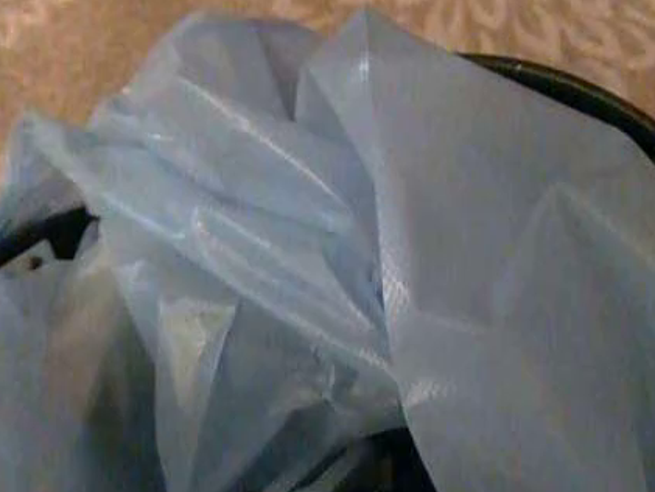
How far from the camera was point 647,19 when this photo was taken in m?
0.471

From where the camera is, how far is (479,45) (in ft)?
1.604

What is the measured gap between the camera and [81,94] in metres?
0.541

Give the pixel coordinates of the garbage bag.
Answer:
(389, 273)

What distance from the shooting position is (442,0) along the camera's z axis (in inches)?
20.22

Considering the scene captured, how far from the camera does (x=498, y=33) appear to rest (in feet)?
1.609

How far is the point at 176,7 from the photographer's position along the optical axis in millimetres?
565

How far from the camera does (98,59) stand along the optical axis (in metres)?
0.553

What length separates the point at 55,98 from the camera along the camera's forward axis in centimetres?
54.4
